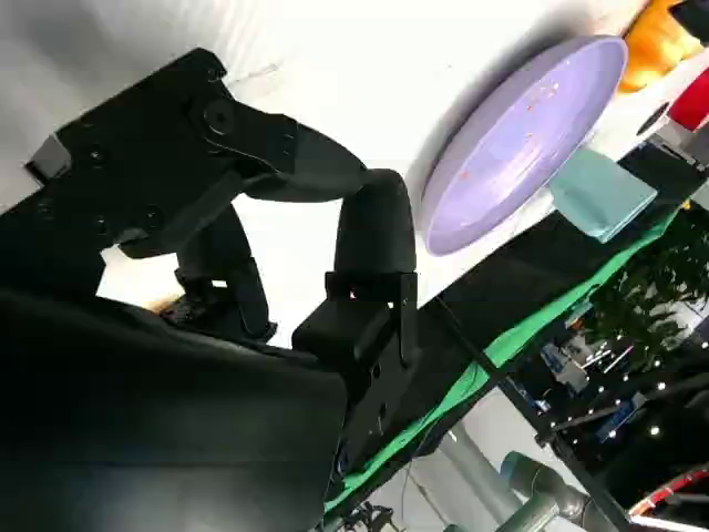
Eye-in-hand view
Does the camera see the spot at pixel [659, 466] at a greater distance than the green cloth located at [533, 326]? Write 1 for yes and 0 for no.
1
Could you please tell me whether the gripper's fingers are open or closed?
They look closed.
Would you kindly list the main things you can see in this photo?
There is a black gripper, a purple plate, a folded teal item, an orange object, a red object, a white table, a bright green strip and a plant.
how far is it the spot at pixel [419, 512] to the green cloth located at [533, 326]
Straight-line distance, the spot at pixel [419, 512] to the green cloth located at [533, 326]: 98 centimetres.
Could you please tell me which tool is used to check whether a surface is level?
A spirit level.
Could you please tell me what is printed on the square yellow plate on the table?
The plate is actually round and light purple, not square and yellow.
